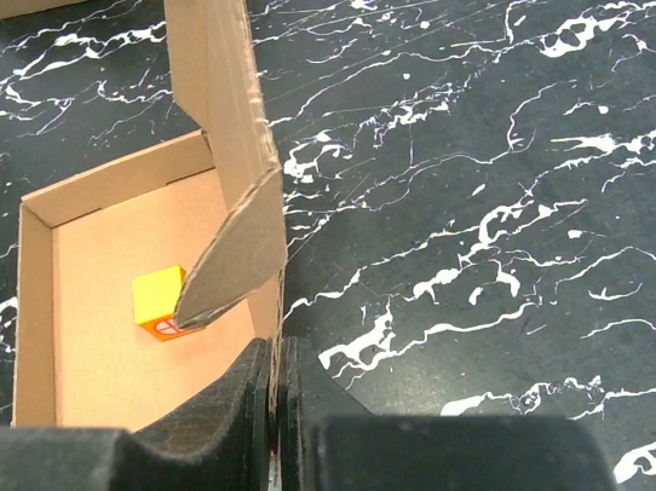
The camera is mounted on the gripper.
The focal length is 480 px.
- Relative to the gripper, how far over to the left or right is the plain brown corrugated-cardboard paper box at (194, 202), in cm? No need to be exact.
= left by 6
